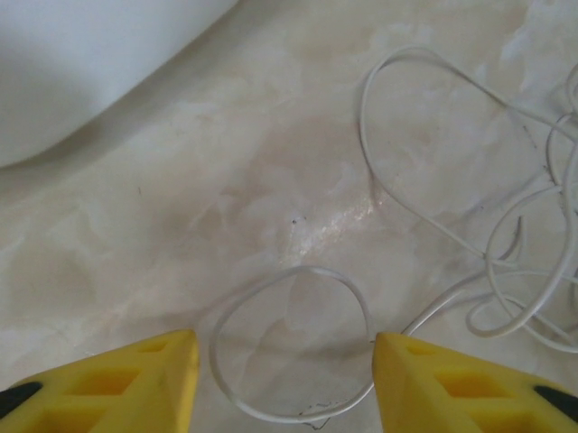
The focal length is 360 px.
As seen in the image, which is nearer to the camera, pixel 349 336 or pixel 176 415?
pixel 176 415

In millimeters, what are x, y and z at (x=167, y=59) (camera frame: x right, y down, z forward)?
(-35, -48, 106)

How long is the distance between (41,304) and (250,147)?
77 mm

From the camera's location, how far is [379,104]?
0.125m

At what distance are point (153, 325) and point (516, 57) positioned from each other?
16.3 centimetres

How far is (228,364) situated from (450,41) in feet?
0.457

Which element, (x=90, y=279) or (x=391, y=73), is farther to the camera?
(x=391, y=73)

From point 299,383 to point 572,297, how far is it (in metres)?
0.102

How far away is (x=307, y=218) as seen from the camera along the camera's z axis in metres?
0.115

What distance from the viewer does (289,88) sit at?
0.121 metres

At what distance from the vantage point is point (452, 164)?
0.413ft

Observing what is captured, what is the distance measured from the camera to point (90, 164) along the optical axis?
10.8cm

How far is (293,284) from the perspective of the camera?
11.1cm

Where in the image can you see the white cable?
[293, 270]

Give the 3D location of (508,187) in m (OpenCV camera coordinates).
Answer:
(0.082, -0.012, 0.128)

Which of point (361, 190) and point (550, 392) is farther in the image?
point (361, 190)

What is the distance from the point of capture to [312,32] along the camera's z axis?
126 mm

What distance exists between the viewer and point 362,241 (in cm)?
11.7
